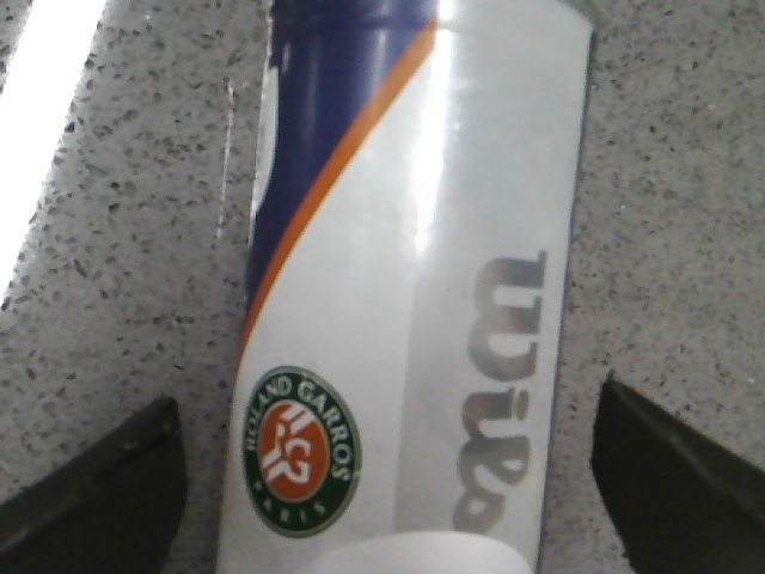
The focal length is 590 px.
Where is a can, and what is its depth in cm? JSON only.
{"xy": [418, 148], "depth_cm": 9.6}
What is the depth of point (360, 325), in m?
0.098
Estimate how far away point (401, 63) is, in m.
0.095
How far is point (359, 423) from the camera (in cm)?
9.9
